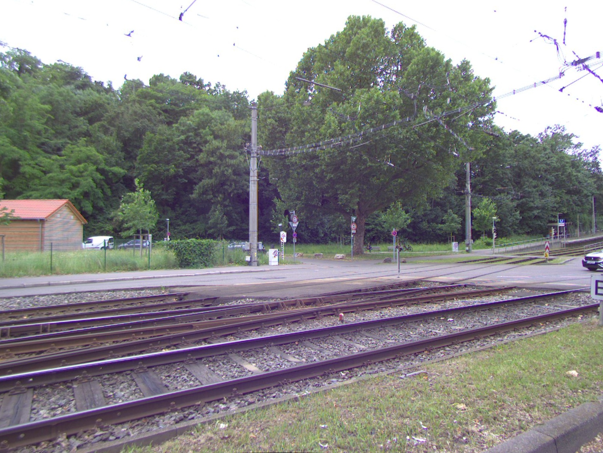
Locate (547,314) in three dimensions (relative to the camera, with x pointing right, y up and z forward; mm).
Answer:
(5200, -1792, 8142)

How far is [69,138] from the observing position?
5574 centimetres

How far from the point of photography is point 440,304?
31.9 feet

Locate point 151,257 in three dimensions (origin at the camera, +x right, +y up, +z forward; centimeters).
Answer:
(-948, -186, 2290)

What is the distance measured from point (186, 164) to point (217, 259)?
31795mm

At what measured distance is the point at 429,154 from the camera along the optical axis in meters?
31.2

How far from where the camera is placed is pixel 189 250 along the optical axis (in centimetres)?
2283

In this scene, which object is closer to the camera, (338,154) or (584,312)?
(584,312)

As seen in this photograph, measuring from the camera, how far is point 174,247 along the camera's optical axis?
73.4ft

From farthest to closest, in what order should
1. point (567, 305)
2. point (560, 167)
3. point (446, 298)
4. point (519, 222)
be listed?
point (560, 167), point (519, 222), point (446, 298), point (567, 305)

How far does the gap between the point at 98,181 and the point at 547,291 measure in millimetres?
53512

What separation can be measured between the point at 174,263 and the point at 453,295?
16.6 metres

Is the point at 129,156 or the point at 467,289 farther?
the point at 129,156

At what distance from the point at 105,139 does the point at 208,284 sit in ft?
158

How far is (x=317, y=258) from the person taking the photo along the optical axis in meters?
31.9

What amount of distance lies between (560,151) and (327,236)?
56.5 meters

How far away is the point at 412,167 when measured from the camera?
35823mm

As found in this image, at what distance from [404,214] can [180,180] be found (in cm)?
3647

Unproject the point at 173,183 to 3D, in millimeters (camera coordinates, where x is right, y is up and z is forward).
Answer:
(-19002, 6128, 53957)

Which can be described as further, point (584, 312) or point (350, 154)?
point (350, 154)

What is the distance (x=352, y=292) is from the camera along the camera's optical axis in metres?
11.3

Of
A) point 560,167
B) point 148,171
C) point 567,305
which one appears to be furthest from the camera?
point 560,167

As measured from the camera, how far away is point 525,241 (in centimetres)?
5717
